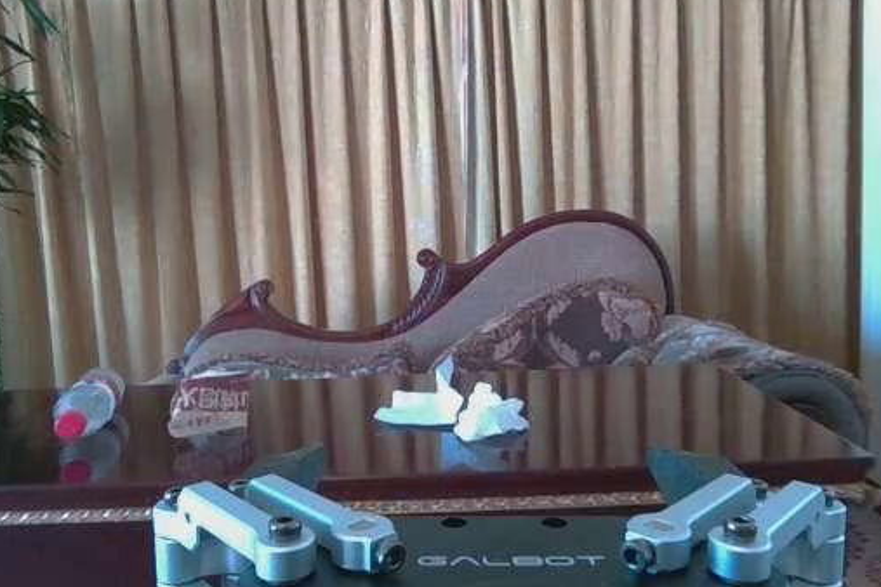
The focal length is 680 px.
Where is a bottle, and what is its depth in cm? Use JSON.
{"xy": [82, 410], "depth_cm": 80.1}
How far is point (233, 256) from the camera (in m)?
2.834
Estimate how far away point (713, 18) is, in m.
2.711
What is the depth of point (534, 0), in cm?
271.6
